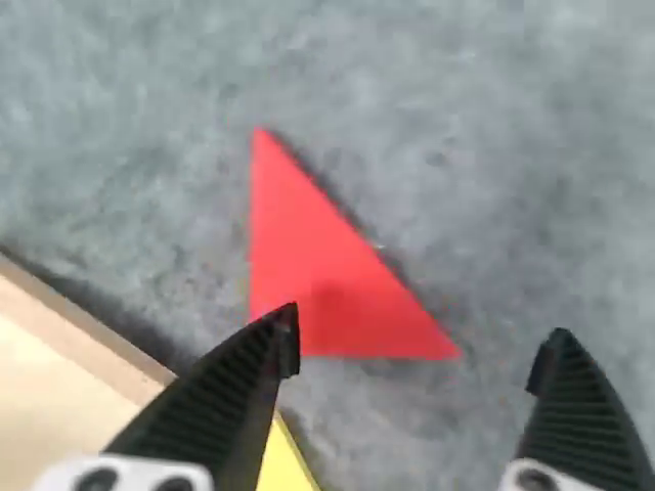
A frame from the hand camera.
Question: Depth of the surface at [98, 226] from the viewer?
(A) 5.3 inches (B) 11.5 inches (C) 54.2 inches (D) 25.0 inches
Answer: A

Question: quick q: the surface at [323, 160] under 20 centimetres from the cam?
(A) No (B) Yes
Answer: B

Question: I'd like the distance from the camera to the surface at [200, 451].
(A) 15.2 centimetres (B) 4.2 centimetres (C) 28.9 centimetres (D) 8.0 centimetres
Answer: D

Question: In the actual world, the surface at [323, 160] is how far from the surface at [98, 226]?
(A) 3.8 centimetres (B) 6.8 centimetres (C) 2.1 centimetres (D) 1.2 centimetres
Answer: B

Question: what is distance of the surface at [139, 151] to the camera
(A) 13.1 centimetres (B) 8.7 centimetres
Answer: A

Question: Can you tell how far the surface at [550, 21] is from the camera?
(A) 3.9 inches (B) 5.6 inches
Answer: B

